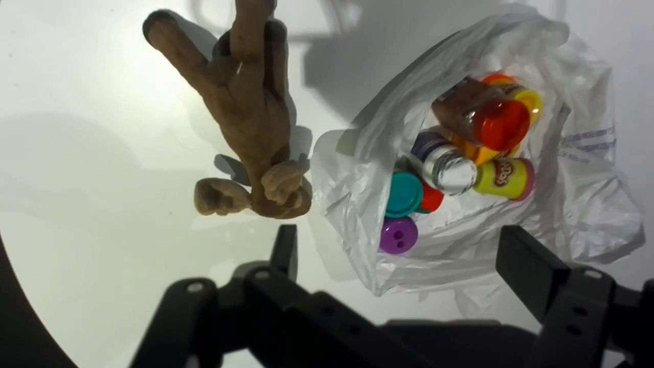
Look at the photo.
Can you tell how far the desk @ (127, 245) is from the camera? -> 42.0 centimeters
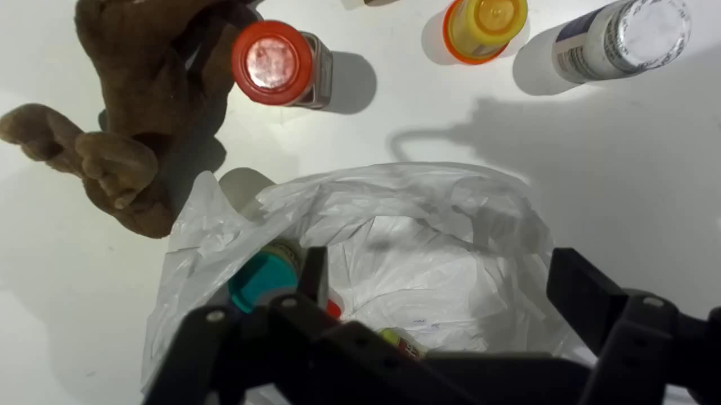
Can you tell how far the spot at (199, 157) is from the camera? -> 33.9 centimeters
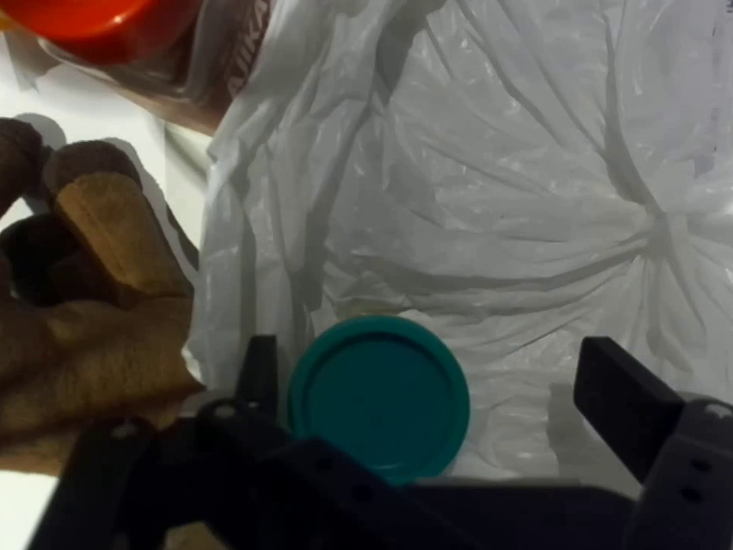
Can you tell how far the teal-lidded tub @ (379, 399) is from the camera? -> 16.6 centimeters
